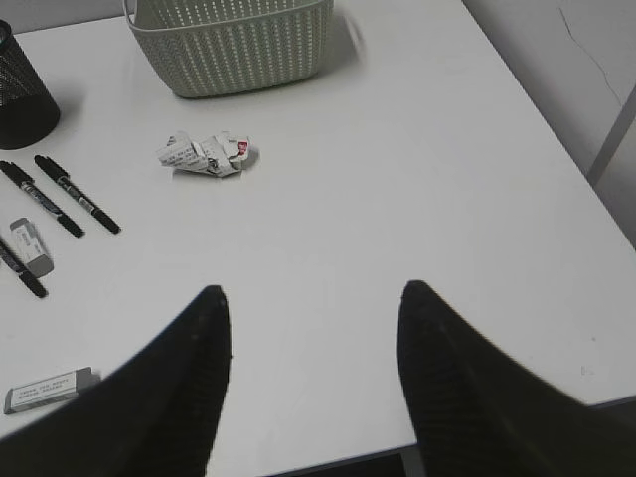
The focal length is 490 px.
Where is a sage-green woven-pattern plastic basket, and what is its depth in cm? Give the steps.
Position in the image: (234, 45)
Endpoints: (142, 49), (324, 49)
Apparent size = 324 − 142 = 182 px
Real size ≈ 17.2 cm
Distance = focal length × real size ÷ apparent size = 490 × 17.2 ÷ 182 = 46.3 cm
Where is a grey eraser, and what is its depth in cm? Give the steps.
Position in the image: (49, 391)
Endpoints: (47, 378), (54, 402)
Apparent size = √((54 − 47)² + (402 − 378)²) = 25 px
Real size ≈ 1.6 cm
Distance = focal length × real size ÷ apparent size = 490 × 1.6 ÷ 25 = 31.4 cm
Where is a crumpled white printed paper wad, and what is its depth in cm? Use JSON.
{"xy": [207, 153], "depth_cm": 43.2}
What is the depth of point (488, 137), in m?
0.443
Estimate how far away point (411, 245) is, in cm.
38.1
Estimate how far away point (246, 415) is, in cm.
31.5
